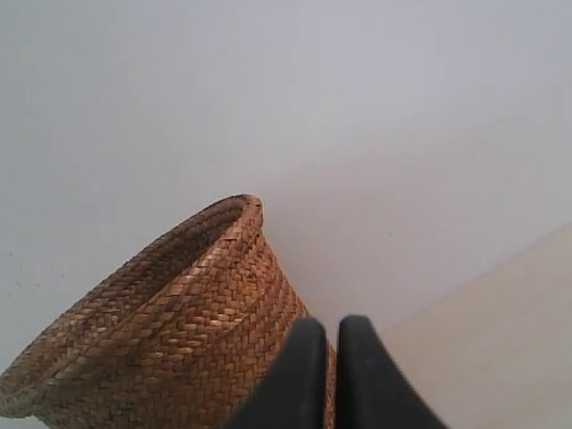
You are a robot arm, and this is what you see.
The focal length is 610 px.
Q1. How far the fingers are from the basket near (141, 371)?
A1. 13.4 inches

